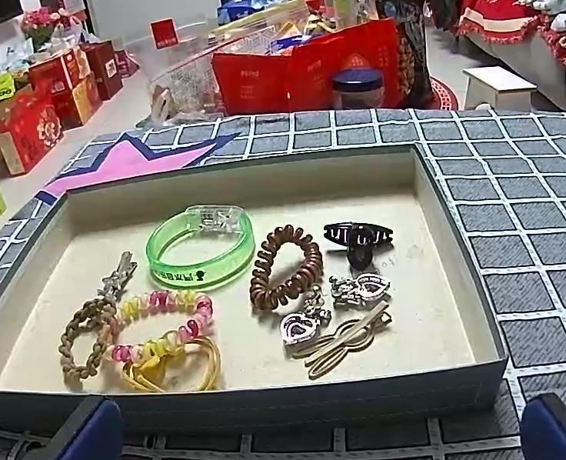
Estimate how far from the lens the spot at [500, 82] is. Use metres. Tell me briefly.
Maybe 1.560 meters.
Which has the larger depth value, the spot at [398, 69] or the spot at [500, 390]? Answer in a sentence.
The spot at [398, 69] lies farther out.
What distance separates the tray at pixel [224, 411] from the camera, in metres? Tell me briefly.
Roughly 0.191 meters from the viewpoint.
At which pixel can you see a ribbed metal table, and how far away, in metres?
I don't see any ribbed metal table in this image.
